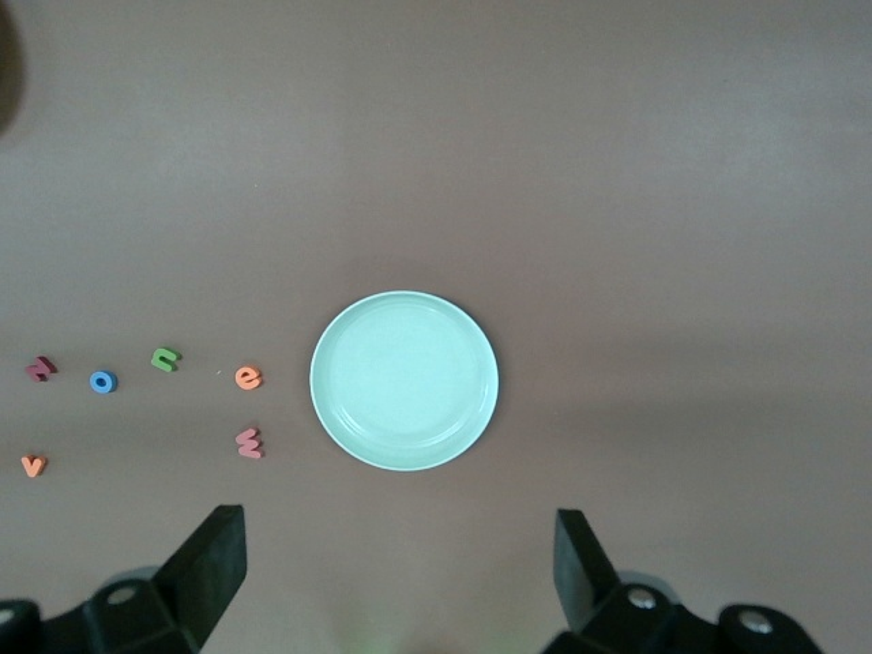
How wide is the round mint-green plate from the gripper's point of view? Tell me briefly.
Answer:
About 19.8cm across.
What's the depth of the round mint-green plate in this frame? Tell me briefly.
Answer:
Looks like 57.7cm.
